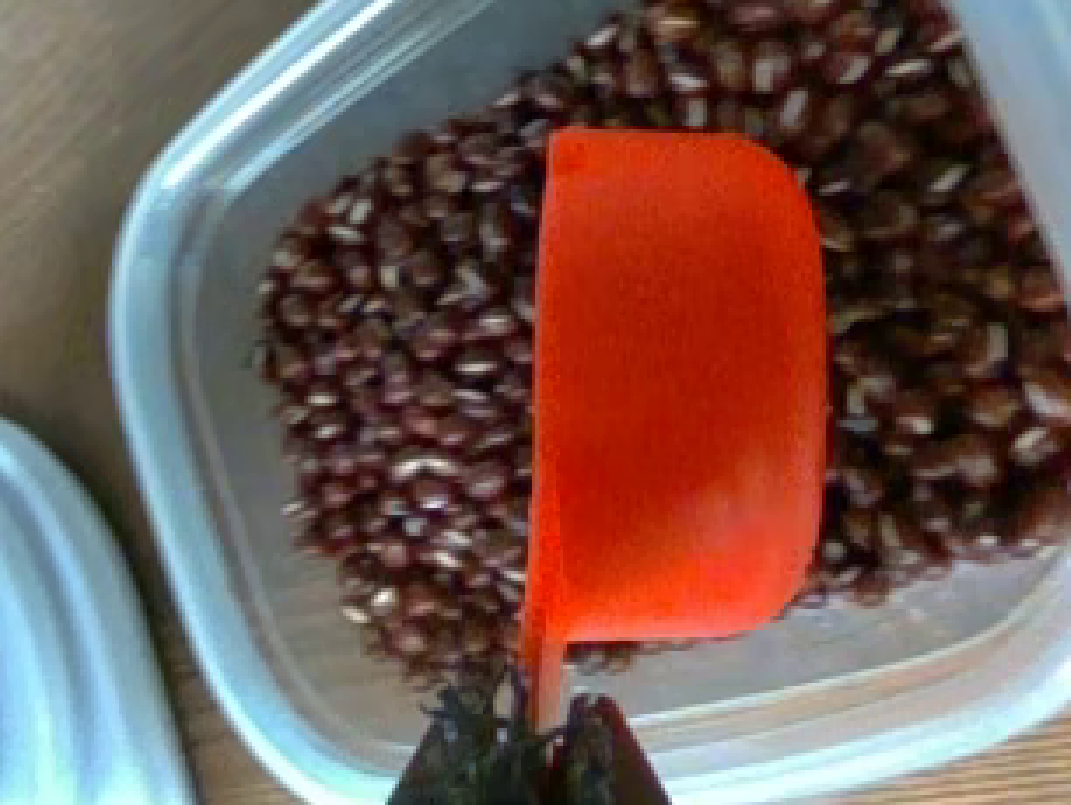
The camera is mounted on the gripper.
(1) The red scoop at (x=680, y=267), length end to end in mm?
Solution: 48 mm
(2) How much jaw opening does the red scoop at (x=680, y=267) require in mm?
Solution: 26 mm
